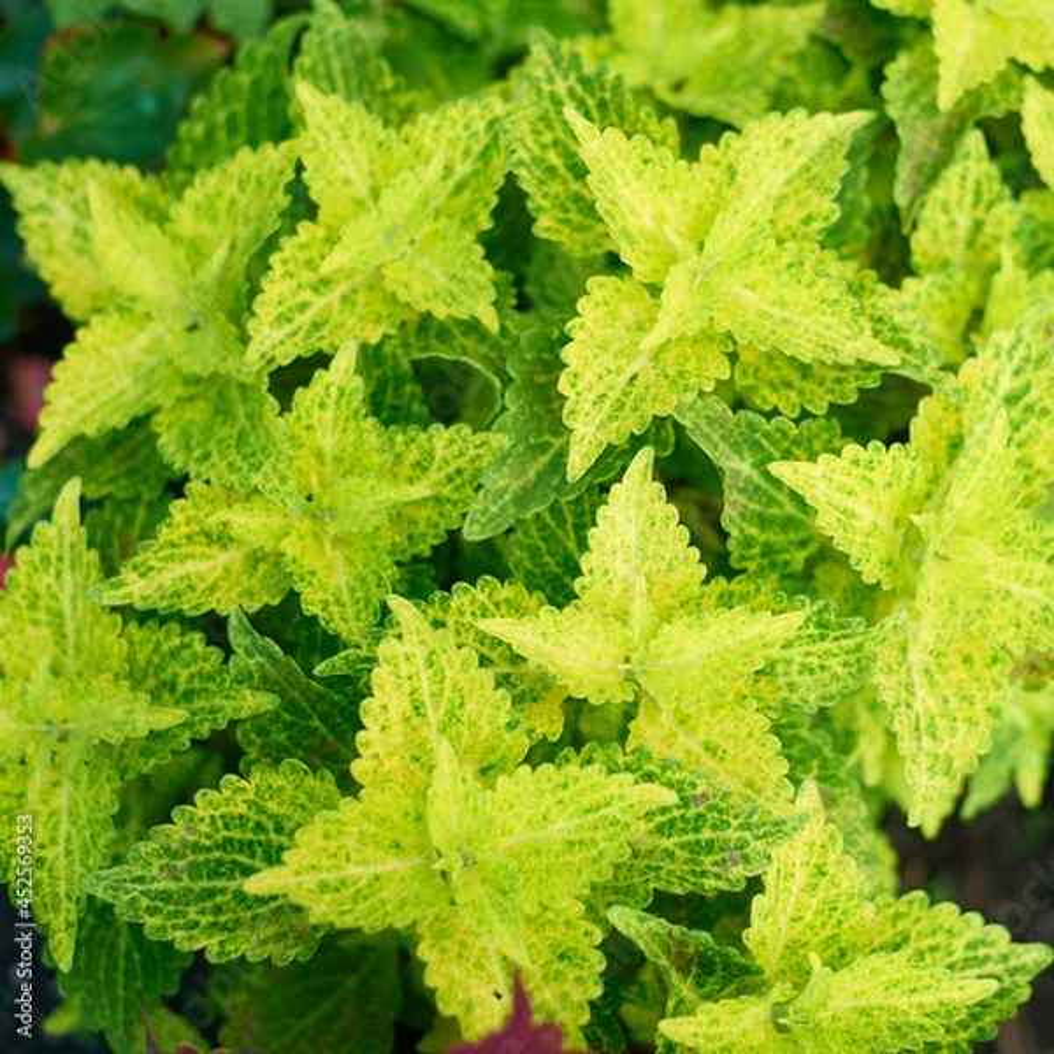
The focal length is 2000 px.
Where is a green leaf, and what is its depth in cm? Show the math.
Location: (222, 868)
Edge pixels: (144, 931), (332, 780)
Apparent span = √((332 - 144)² + (931 - 780)²) = 241 px
Physical span ≈ 5.9 cm
Depth = focal length × physical span / apparent span = 2000 × 5.9 / 241 = 49.0 cm
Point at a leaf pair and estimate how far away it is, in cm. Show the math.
Location: (464, 838)
Edge pixels: (390, 603), (573, 1032)
Apparent span = √((573 - 390)² + (1032 - 603)²) = 466 px
Physical span ≈ 11.2 cm
Depth = focal length × physical span / apparent span = 2000 × 11.2 / 466 = 48.1 cm
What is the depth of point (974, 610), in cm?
51.4
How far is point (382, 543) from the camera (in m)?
0.526
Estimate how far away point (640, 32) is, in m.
0.621
